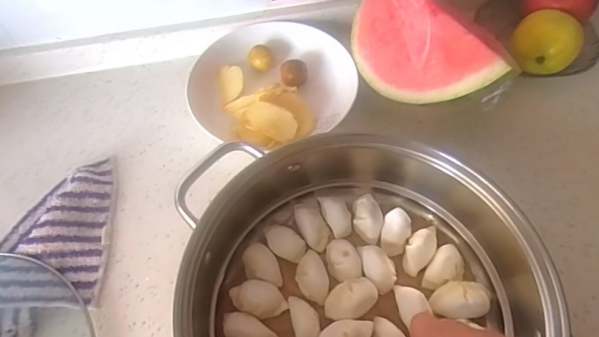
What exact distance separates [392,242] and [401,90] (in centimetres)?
15.9

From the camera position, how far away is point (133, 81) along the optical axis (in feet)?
1.785

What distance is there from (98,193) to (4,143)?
0.159 m

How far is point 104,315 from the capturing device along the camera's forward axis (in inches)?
15.33

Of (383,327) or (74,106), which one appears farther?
(74,106)

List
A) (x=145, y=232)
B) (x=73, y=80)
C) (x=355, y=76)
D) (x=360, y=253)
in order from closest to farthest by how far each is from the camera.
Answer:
(x=360, y=253) → (x=145, y=232) → (x=355, y=76) → (x=73, y=80)

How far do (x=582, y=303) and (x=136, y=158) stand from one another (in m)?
0.475

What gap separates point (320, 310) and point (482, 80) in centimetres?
26.0

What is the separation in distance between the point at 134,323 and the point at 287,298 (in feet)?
0.471

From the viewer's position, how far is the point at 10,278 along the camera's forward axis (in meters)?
0.396

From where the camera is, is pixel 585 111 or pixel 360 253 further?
pixel 585 111

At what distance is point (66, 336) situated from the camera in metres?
0.378

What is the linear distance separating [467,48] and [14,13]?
19.91 inches

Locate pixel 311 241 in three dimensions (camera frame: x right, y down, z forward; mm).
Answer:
(12, 70, 399)

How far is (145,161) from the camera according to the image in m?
0.476

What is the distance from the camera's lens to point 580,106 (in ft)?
1.626

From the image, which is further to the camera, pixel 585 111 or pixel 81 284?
pixel 585 111

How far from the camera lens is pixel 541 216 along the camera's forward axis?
423 mm

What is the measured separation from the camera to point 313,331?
0.355 metres

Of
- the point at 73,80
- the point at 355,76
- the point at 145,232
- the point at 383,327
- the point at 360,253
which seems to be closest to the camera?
the point at 383,327

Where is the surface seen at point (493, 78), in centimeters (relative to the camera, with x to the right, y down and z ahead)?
(17.9, -8.3, 38.3)

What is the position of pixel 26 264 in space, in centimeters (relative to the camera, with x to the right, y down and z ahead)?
(-26.7, 9.4, 40.6)

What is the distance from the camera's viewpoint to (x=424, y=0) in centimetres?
43.2
